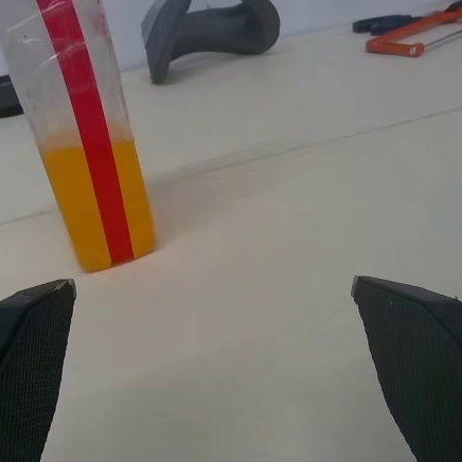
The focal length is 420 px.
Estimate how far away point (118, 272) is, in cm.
20.5
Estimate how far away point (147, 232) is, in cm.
20.7
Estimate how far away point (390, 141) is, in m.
0.27
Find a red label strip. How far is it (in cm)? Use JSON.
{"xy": [110, 193], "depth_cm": 19.1}
